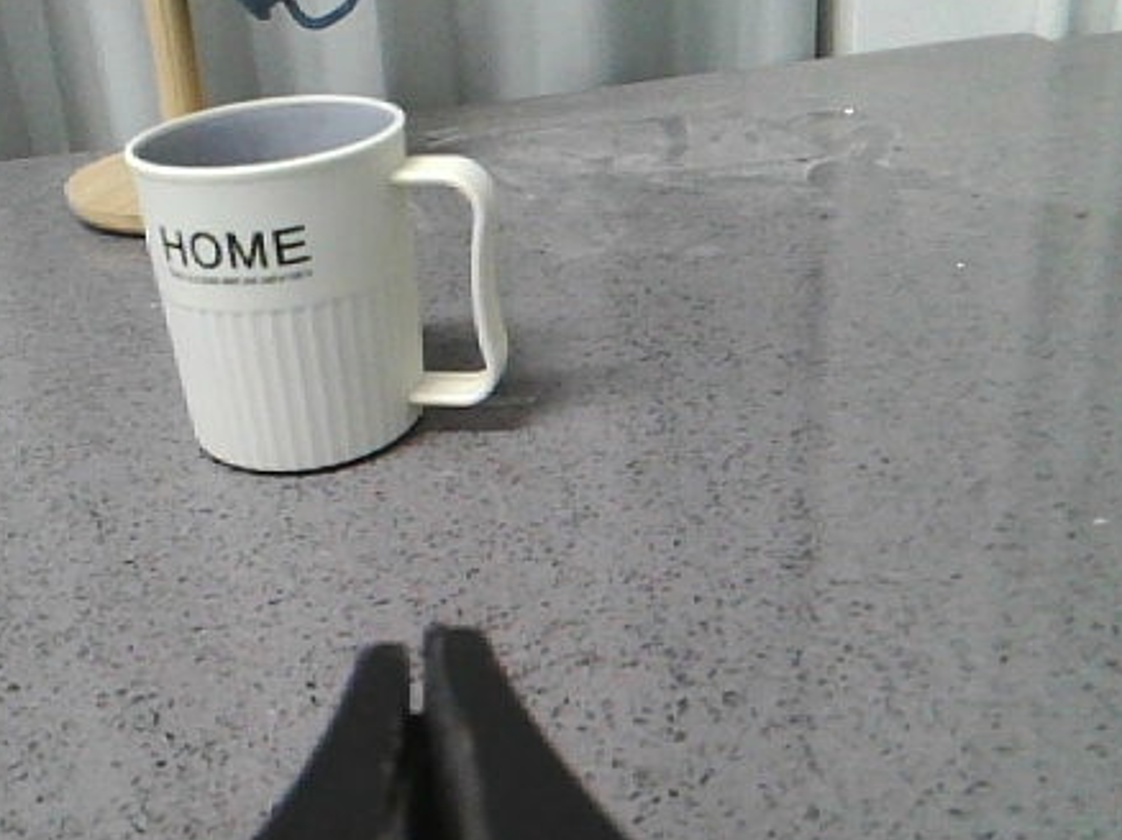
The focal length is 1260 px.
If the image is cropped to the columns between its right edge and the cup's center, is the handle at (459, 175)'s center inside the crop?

yes

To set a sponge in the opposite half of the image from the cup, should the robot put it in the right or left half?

right

